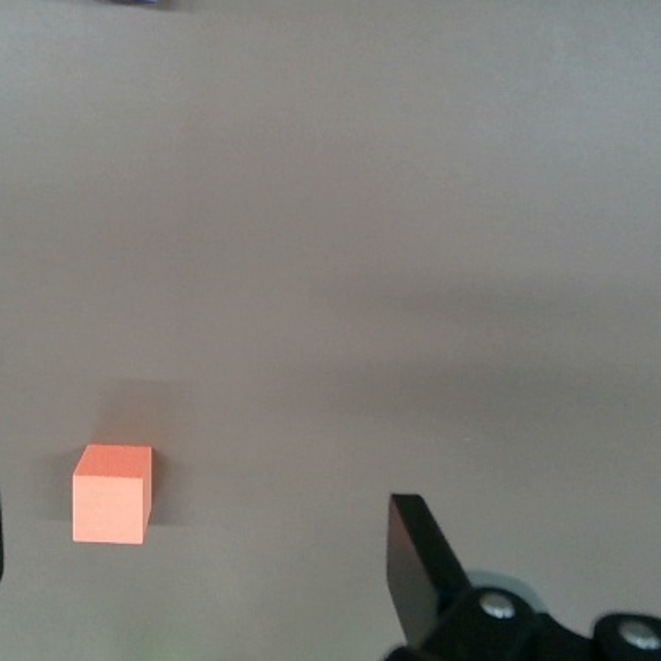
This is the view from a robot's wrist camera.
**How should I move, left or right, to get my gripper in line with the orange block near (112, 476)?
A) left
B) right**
A

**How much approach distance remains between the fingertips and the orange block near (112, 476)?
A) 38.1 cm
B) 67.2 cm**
A

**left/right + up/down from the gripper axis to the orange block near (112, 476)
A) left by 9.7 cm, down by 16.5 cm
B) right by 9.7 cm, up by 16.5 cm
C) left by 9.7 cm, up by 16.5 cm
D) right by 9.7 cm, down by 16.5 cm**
A

